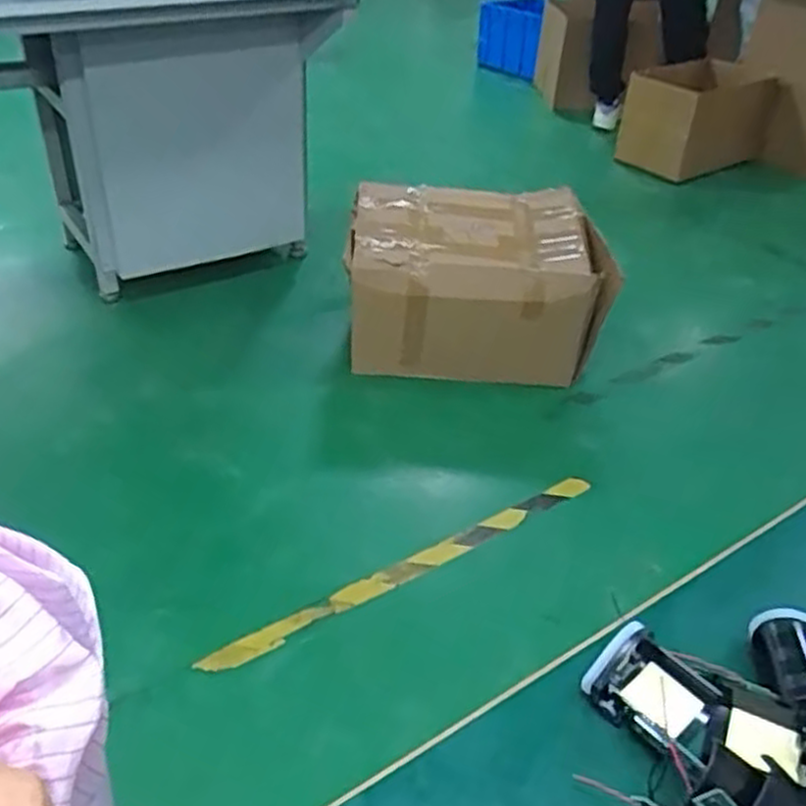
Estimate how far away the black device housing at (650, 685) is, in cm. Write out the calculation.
Opposite edges: (589, 666), (704, 764)
Actual size ≈ 5.9 cm
Size in pixels = √((704 − 589)² + (764 − 666)²) = 151 px
Focal length ≈ 770 px
Distance = focal length × actual size ÷ size in pixels = 770 × 5.9 ÷ 151 = 30.1 cm
